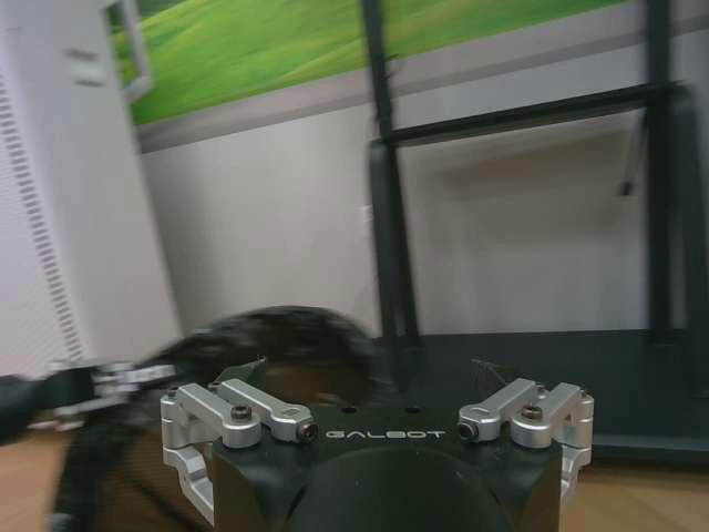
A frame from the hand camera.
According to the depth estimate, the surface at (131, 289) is 1.039 m from the camera.
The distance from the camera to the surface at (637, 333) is 0.975 m.
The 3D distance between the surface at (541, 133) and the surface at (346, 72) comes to 0.497 m.
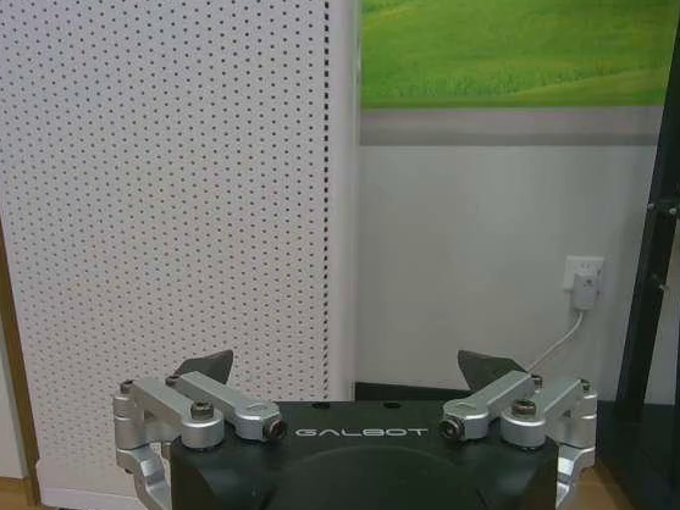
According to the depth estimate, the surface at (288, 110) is 0.643 m from the camera.
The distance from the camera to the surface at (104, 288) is 0.745 m.
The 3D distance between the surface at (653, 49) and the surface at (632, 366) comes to 0.684 m.
